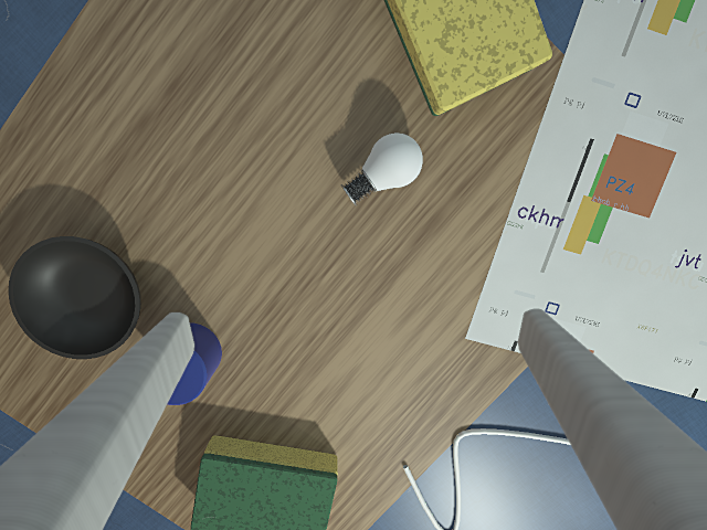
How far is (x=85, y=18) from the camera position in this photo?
0.260m

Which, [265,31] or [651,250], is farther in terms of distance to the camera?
[651,250]

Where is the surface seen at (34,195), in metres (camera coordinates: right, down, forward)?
(-0.210, -0.045, 0.281)

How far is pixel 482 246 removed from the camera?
0.297m

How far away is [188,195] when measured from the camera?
0.284m

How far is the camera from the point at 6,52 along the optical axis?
26.3 centimetres

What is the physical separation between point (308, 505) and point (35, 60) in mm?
342

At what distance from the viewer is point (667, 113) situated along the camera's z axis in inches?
11.13

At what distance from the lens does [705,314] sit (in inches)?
12.30

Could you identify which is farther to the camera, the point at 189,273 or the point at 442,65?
the point at 189,273

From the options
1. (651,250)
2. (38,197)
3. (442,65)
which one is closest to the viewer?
(442,65)

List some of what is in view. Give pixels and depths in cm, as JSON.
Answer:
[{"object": "bulb", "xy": [387, 167], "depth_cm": 25.4}, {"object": "bowl", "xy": [74, 297], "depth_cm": 29.1}, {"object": "sponge", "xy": [263, 487], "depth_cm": 29.9}]

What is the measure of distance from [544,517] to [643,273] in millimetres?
209

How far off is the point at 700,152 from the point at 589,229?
0.288 feet

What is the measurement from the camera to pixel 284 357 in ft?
1.014

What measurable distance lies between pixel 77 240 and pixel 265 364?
146 millimetres

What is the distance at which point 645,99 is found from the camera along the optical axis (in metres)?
0.281

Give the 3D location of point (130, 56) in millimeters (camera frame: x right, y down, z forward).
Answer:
(-139, -130, 266)
